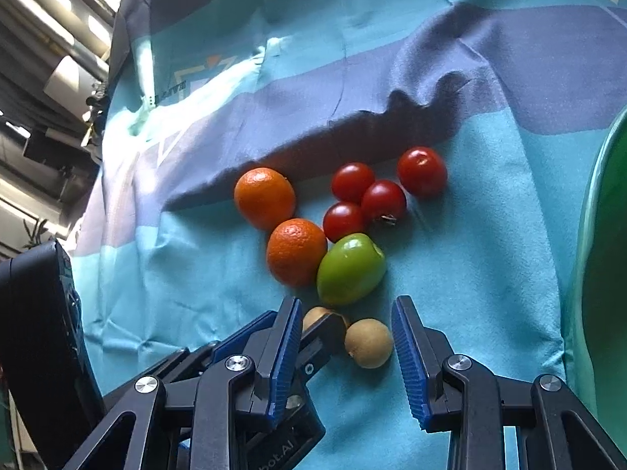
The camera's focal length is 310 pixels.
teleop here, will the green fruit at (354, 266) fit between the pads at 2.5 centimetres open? no
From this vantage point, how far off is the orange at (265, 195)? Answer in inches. approx. 8.0 inches
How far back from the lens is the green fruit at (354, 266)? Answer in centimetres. approx. 16.4 centimetres
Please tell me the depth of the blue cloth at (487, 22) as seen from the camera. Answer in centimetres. approx. 22.3 centimetres
